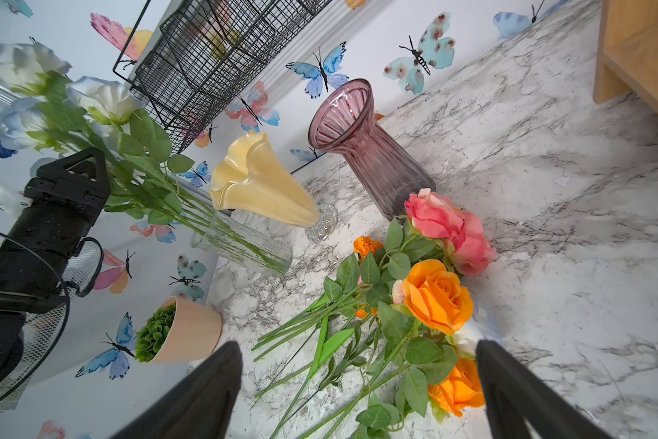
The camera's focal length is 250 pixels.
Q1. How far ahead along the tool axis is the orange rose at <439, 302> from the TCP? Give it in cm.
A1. Around 13cm forward.

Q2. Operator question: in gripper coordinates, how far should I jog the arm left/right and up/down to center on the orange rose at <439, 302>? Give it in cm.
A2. Move the gripper 9cm to the right and 9cm down.

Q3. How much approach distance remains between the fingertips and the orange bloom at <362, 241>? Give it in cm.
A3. Approx. 29cm.

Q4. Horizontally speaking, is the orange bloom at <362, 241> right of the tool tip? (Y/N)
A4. Y

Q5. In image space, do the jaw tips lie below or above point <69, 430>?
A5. In the 2D image, the jaw tips are above point <69, 430>.

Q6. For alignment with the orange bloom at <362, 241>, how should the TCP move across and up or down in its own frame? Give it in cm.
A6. Go 1cm to the right and 13cm down.

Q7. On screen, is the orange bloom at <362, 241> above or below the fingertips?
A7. In the image, the orange bloom at <362, 241> is above the fingertips.

